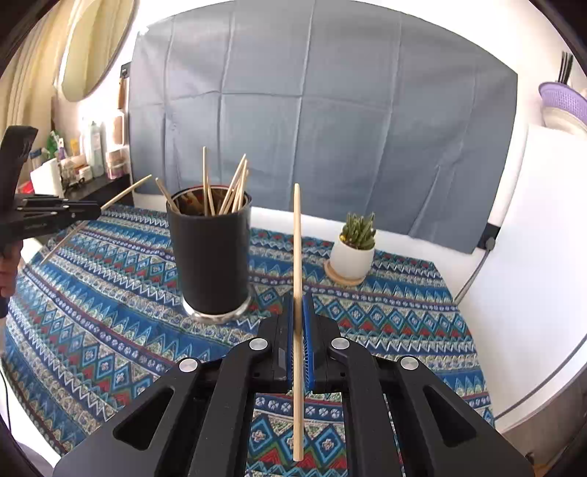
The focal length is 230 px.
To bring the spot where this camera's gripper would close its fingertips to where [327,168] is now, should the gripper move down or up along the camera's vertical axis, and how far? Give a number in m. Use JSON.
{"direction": "up", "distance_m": 0.218}

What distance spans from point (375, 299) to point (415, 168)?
33.7 cm

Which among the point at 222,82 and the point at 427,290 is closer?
the point at 427,290

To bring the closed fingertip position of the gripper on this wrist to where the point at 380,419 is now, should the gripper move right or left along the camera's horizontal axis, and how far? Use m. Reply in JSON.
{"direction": "right", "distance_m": 0.022}

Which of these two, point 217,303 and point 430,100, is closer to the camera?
point 217,303

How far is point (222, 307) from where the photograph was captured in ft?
0.953

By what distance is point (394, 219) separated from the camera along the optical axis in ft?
1.823

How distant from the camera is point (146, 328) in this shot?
258 mm

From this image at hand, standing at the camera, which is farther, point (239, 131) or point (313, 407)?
point (239, 131)

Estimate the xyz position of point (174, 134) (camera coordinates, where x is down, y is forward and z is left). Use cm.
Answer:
(-31.6, 53.2, 34.1)

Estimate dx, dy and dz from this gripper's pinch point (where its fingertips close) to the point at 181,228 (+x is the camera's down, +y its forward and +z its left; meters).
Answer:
(-0.053, 0.092, 0.120)

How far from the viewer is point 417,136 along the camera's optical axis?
43.3 cm

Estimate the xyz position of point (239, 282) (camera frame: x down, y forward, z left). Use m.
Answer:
(0.050, 0.290, 0.070)

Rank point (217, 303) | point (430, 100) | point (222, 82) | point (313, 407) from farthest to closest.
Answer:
1. point (222, 82)
2. point (430, 100)
3. point (217, 303)
4. point (313, 407)

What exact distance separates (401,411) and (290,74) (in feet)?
1.891

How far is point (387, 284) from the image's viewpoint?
40.9 cm

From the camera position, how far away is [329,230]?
60.6 centimetres

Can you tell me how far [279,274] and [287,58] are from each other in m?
0.485

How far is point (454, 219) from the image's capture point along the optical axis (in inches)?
20.22

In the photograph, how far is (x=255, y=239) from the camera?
0.487m

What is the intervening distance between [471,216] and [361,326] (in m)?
0.486

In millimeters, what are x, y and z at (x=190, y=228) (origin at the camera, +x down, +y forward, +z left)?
(-16, 218, 106)

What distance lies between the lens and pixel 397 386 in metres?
0.061

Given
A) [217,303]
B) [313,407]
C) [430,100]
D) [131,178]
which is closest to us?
[313,407]

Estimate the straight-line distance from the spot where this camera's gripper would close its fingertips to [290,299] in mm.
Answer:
15

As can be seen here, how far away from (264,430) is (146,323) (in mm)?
217

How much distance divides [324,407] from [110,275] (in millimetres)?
419
